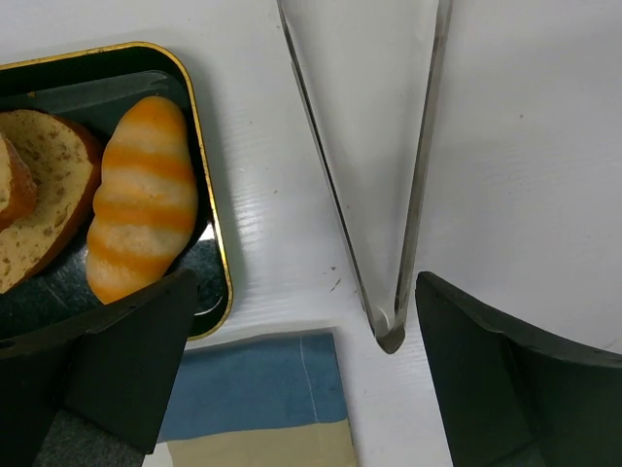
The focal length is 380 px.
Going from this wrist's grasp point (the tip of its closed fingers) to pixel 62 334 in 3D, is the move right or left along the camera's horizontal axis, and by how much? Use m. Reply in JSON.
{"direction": "left", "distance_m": 0.051}

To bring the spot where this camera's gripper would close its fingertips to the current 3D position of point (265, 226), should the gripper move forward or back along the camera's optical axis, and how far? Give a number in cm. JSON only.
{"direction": "forward", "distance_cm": 10.5}

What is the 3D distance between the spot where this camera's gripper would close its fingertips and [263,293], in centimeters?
11.7

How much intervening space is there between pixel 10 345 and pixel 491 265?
10.07 inches

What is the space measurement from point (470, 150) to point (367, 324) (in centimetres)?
13.5

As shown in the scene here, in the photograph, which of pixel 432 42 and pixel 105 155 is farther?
pixel 432 42

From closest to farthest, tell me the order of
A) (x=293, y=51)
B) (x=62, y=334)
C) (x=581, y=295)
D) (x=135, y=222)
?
(x=62, y=334), (x=135, y=222), (x=293, y=51), (x=581, y=295)

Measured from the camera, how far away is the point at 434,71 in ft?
0.795

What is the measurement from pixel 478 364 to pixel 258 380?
0.643 feet

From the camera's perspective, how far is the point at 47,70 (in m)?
0.223

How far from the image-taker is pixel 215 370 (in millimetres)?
255

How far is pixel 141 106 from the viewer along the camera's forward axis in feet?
0.708

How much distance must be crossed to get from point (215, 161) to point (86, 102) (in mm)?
89

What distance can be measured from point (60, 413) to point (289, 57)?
0.733 ft

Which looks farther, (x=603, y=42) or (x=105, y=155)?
(x=603, y=42)

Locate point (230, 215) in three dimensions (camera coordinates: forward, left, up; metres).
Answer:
(0.253, 0.059, 0.010)

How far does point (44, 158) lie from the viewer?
8.68 inches

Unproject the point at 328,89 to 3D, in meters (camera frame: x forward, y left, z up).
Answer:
(0.243, -0.005, 0.090)

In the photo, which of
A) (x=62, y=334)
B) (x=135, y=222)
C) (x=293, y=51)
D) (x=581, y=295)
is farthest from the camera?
(x=581, y=295)

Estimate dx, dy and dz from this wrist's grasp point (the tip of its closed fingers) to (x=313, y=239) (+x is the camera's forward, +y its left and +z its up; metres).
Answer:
(0.106, -0.002, 0.013)

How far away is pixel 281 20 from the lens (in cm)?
23.8

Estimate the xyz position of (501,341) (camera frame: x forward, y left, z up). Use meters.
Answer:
(0.081, -0.039, -0.024)

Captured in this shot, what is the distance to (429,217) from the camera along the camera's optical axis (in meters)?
0.254

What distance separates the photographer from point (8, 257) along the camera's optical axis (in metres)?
0.228

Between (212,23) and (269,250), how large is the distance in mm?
148

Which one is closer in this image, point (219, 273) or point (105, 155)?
point (105, 155)

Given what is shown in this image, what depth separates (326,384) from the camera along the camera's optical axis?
255 mm
